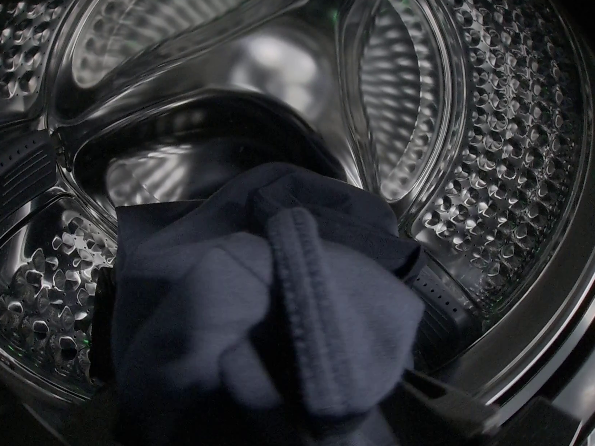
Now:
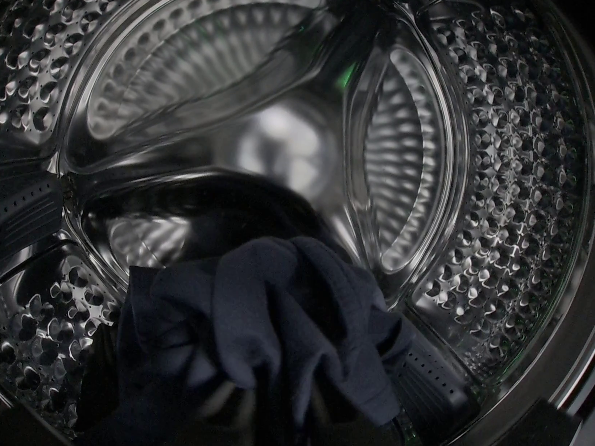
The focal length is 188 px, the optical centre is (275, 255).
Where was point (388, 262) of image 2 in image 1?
[387, 192]
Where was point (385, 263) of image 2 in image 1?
[385, 193]
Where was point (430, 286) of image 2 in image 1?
[429, 216]
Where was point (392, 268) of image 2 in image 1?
[391, 197]
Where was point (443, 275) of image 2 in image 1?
[443, 205]
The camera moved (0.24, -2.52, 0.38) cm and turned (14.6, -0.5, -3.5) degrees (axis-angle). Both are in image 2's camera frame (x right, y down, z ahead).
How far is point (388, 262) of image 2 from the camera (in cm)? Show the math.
Match in image 1: (387, 192)
Lens distortion: too large to triangulate
Depth ≈ 22.5 cm
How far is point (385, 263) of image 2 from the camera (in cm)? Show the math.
Match in image 1: (385, 193)
Lens distortion: too large to triangulate
Depth ≈ 22.5 cm
